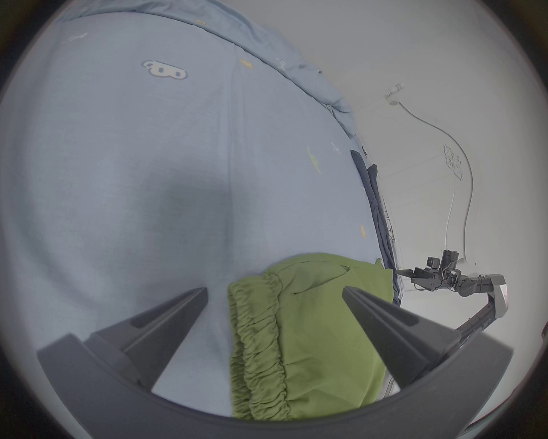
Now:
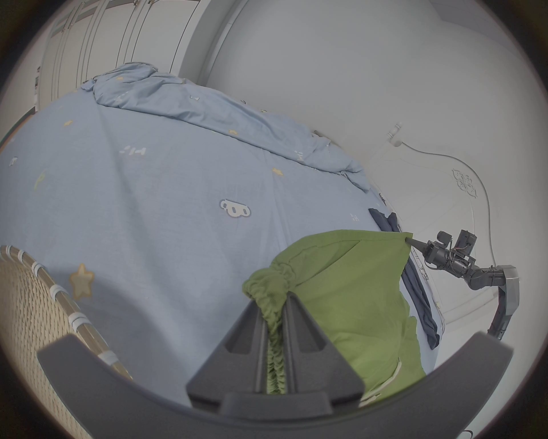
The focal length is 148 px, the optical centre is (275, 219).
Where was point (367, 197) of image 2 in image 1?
[350, 142]
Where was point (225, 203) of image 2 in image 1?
[152, 63]
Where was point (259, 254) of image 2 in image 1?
[177, 119]
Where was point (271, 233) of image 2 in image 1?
[209, 104]
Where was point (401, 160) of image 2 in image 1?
[394, 119]
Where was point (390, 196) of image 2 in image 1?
[373, 152]
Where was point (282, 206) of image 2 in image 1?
[241, 88]
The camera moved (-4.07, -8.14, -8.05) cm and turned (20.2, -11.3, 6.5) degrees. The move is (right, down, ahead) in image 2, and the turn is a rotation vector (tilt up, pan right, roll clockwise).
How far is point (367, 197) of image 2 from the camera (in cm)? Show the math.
In image 1: (350, 142)
Lens distortion: too large to triangulate
Estimated depth ≈ 76.1 cm
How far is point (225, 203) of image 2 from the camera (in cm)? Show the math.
In image 1: (152, 63)
Lens distortion: too large to triangulate
Estimated depth ≈ 22.8 cm
